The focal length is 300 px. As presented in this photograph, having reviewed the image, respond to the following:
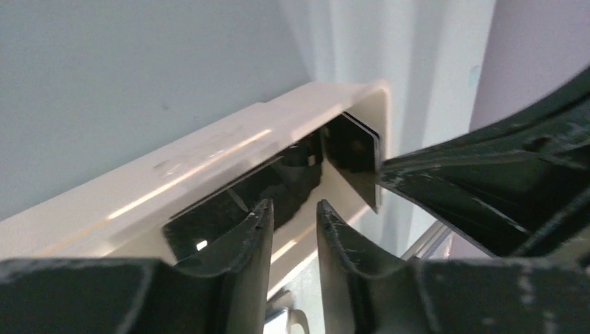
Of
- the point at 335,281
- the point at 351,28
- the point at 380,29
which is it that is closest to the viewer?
the point at 335,281

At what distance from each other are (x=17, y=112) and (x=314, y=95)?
0.150 m

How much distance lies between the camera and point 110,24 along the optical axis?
0.446 ft

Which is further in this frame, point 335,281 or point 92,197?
point 92,197

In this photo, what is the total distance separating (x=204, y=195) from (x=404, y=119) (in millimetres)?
298

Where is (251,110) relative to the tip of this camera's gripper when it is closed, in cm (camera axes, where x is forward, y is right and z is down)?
(4.5, -2.8, -5.6)

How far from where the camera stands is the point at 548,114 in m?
0.131

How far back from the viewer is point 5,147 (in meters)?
0.124

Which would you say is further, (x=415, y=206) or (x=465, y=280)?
(x=415, y=206)

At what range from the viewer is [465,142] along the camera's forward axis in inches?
6.04

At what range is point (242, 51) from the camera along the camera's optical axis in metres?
0.186

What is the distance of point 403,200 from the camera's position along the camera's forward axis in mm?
437

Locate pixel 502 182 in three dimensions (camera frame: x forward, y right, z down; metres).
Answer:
(0.145, 0.100, 0.007)

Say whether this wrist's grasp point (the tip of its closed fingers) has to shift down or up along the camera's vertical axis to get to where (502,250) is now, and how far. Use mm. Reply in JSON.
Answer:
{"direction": "down", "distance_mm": 23}

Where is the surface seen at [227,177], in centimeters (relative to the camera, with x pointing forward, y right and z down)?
(13.2, -3.1, 0.5)

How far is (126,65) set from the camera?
0.145m

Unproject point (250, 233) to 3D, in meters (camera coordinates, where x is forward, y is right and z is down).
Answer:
(0.098, -0.015, 0.022)

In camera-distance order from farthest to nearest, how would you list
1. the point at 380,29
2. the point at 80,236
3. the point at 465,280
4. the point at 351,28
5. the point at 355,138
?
1. the point at 380,29
2. the point at 351,28
3. the point at 355,138
4. the point at 80,236
5. the point at 465,280

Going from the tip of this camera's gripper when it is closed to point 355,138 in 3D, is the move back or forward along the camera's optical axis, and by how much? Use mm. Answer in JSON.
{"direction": "forward", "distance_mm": 51}

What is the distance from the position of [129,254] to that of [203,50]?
12.1cm

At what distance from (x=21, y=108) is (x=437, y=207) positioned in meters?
0.207

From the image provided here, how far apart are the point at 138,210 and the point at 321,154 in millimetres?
151

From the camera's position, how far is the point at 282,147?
14.7 centimetres

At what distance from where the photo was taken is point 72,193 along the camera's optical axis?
142 mm

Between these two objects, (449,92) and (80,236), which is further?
(449,92)

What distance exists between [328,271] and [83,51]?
140mm

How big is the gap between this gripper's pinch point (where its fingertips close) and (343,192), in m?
0.094
